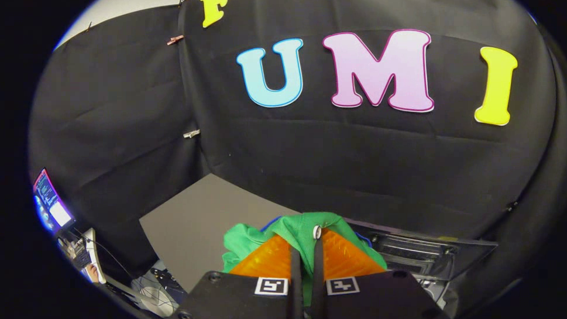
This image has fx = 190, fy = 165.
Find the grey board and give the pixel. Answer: (193, 219)
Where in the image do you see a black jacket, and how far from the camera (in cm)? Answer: There isn't a black jacket in this view.
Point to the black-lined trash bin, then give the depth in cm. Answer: I can't find the black-lined trash bin in this picture.
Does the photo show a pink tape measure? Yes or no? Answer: No
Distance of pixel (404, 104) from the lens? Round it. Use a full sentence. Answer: From where the picture was taken, pixel (404, 104) is about 52cm away.
